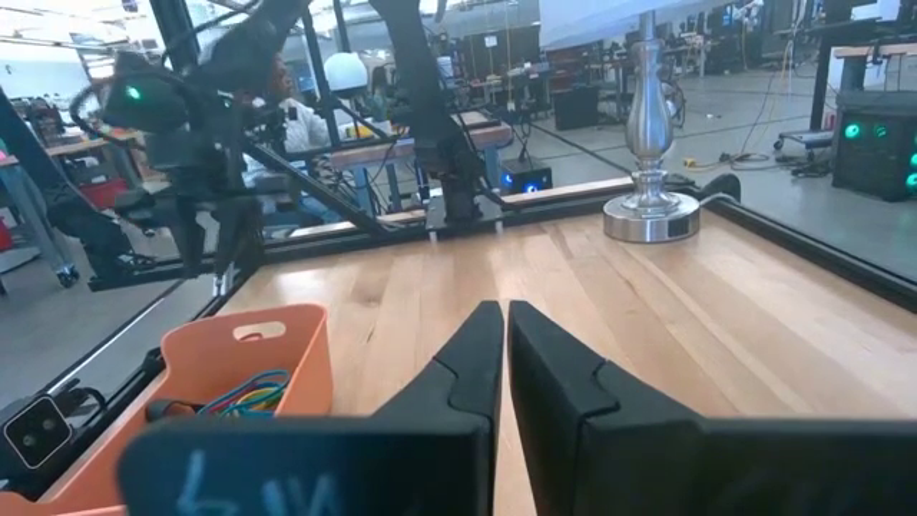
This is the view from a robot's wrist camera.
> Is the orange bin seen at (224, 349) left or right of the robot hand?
Left.
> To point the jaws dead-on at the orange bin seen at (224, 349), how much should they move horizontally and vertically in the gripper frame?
Left 21.6 centimetres, down 16.3 centimetres.
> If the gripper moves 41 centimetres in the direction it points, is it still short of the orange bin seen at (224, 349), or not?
No.
